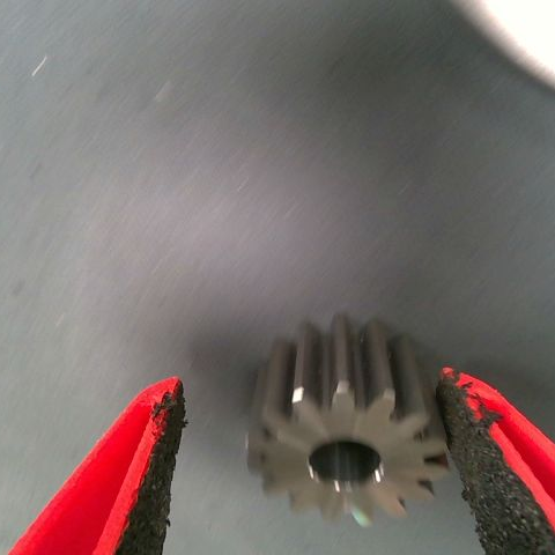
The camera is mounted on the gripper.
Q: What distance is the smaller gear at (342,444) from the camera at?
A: 9cm
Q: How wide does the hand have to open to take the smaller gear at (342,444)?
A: 4cm
